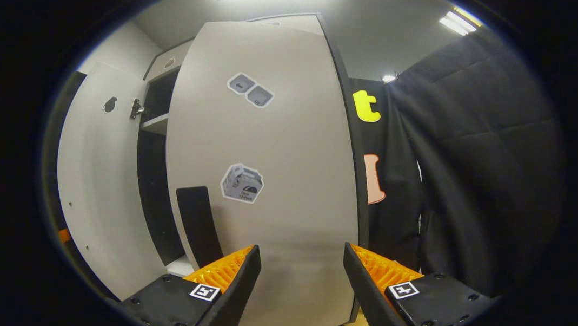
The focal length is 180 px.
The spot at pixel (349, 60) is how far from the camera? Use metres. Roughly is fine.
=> 1.11
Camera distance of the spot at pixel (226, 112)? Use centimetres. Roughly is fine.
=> 23
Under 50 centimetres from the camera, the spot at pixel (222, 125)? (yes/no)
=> Yes
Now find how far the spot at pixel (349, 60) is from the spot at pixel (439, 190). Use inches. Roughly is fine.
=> 49
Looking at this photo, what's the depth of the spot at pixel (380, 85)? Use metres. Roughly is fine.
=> 1.04
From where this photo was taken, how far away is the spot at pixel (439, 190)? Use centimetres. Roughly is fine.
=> 63
